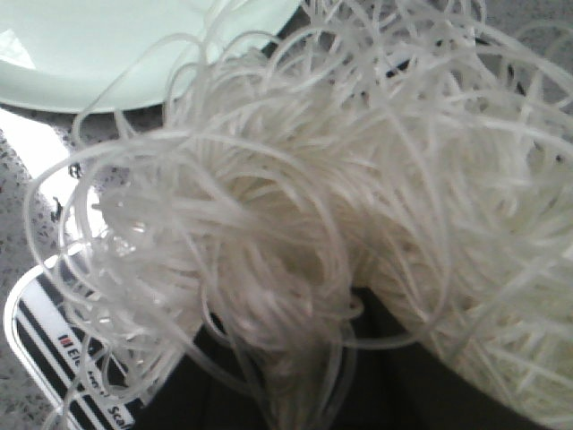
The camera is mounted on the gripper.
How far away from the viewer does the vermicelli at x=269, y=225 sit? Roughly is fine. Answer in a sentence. The z-distance from the camera to the vermicelli at x=269, y=225 is 105 mm.
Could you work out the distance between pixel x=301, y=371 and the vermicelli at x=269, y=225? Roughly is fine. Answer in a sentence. A straight line from pixel x=301, y=371 to the vermicelli at x=269, y=225 would be 34 mm long.
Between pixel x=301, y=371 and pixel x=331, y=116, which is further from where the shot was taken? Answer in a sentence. Comparing pixel x=331, y=116 with pixel x=301, y=371, the object at greater depth is pixel x=331, y=116.
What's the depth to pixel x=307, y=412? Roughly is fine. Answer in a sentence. Seen from the camera, pixel x=307, y=412 lies at a depth of 84 mm.
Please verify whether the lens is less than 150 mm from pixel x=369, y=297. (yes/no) yes
